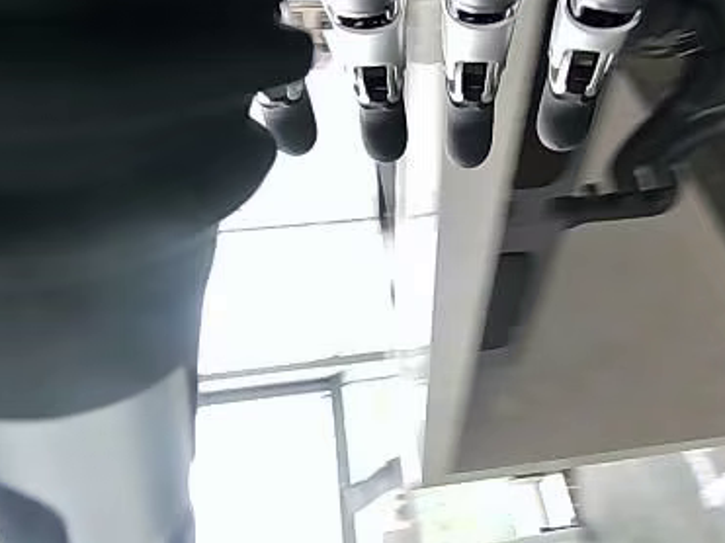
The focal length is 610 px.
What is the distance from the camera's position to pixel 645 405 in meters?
0.964

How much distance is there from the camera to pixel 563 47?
14.7 centimetres

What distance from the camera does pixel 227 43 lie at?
71mm

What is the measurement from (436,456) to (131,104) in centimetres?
80.5

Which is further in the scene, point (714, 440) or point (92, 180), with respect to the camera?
point (714, 440)

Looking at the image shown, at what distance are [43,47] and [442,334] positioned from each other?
0.499m

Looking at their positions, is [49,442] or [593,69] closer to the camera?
[49,442]

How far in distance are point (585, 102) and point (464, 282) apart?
0.326 metres

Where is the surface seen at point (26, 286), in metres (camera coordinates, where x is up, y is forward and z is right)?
(-0.001, 0.075, -0.038)

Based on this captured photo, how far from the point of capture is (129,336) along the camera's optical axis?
8.5 centimetres

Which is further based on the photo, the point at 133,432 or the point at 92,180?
the point at 133,432

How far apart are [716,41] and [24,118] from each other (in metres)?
0.703

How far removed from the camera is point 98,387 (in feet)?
0.287

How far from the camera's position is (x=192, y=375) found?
109mm

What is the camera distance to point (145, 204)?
7.5cm

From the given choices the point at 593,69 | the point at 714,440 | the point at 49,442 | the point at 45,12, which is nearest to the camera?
the point at 45,12

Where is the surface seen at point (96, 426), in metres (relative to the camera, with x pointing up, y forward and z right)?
(-0.021, 0.092, -0.037)

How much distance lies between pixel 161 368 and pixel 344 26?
3.86 inches

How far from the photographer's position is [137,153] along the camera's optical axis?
72mm

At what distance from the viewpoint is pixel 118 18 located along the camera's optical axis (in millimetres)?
63

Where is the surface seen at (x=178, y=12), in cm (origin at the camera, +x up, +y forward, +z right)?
(2.8, 6.6, -1.9)

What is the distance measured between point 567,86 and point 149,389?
125 millimetres

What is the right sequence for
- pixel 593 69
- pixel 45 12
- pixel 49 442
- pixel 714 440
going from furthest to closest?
pixel 714 440 → pixel 593 69 → pixel 49 442 → pixel 45 12
